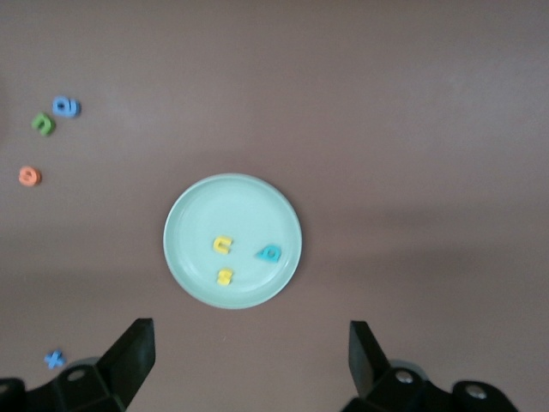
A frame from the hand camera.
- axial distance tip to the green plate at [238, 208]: 0.332 meters
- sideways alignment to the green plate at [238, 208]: left 0.042 meters
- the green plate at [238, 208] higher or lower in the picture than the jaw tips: higher
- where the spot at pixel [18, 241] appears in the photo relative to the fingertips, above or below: above
